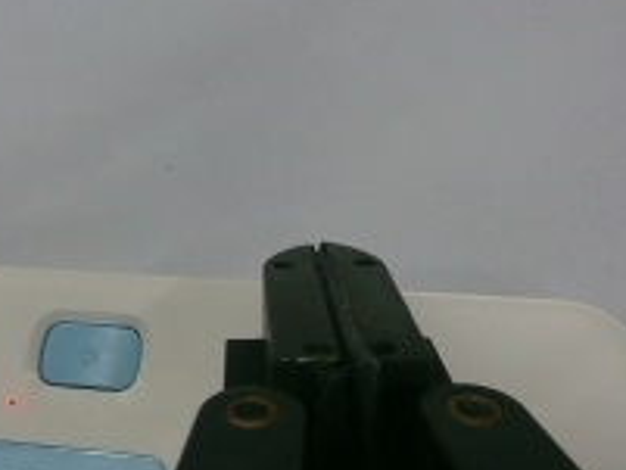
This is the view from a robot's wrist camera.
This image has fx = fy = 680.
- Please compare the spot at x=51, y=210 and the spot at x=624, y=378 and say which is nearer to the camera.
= spot at x=624, y=378
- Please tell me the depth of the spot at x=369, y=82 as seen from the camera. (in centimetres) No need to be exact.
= 17
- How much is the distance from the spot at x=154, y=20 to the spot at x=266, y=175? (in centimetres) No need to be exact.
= 6
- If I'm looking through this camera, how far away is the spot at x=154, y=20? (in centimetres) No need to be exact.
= 18
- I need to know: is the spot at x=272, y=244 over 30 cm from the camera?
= No
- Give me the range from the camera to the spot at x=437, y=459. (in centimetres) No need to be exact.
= 7
